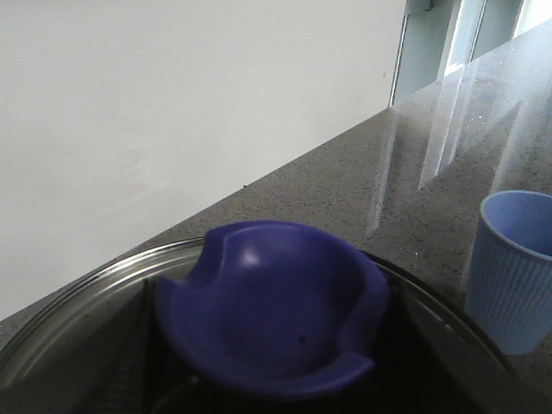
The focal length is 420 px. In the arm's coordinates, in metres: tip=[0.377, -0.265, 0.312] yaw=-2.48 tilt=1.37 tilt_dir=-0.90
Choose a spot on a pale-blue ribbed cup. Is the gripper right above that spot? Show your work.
Pale-blue ribbed cup: at (509, 299)
Going straight down, the gripper lands at: (275, 310)
Gap right in the picture ≈ 0.162 m
Gap up in the picture ≈ 0.131 m
Picture right, in the arm's axes = (cos(yaw), sin(yaw)) = (cos(-2.48), sin(-2.48)) = (-0.789, -0.614)
Picture up, in the arm's axes = (-sin(yaw), cos(yaw)) = (0.614, -0.789)
Move = gap right × picture right + gap up × picture up = 0.162 × (-0.789, -0.614) + 0.131 × (0.614, -0.789) = (-0.047, -0.203) m
Target = tip + move = (0.377, -0.265) + (-0.047, -0.203) = (0.330, -0.468) m
Distance to move = √((-0.047)² + (-0.203)²) = 0.208 m
Lined up (within 0.02 m)? 0.208 ≥ 0.02, so no
